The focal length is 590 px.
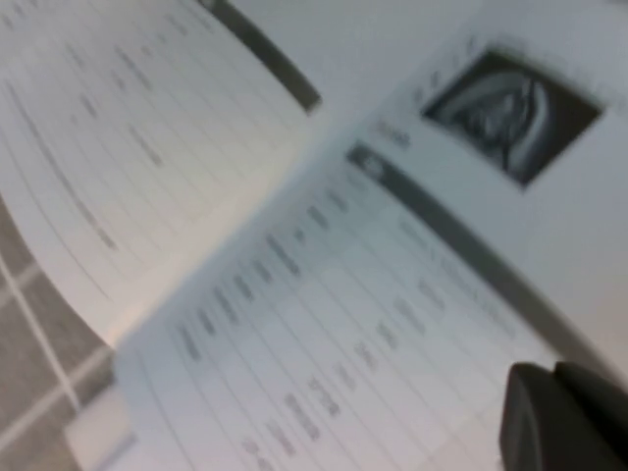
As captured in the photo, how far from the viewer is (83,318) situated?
20.9cm

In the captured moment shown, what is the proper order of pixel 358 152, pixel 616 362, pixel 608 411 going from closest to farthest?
1. pixel 608 411
2. pixel 616 362
3. pixel 358 152

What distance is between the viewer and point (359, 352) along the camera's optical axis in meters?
0.177

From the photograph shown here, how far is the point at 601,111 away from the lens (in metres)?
0.181

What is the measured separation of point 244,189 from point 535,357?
0.345 feet

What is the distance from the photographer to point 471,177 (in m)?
0.185

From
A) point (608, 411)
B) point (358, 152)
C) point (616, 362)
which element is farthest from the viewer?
point (358, 152)

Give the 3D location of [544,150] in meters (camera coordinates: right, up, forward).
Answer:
(0.070, 0.030, 0.181)

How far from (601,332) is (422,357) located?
0.048 m

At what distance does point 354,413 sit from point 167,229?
0.089 metres

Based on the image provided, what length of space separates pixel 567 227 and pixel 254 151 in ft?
0.338

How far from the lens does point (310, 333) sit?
0.602 feet

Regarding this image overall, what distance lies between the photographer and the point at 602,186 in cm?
17.3

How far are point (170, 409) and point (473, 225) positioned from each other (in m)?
0.111

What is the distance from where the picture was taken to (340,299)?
0.184 meters

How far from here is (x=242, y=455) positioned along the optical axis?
6.98 inches

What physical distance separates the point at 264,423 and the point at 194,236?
0.066m

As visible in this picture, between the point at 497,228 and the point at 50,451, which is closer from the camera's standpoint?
the point at 497,228

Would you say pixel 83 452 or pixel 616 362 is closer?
pixel 616 362

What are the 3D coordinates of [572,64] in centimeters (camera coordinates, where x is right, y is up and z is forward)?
(8.2, 5.8, 18.9)

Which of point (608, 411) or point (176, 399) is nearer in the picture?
point (608, 411)

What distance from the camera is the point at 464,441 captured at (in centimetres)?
16.2

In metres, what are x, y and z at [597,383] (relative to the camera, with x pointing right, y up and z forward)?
(0.050, -0.024, 0.106)
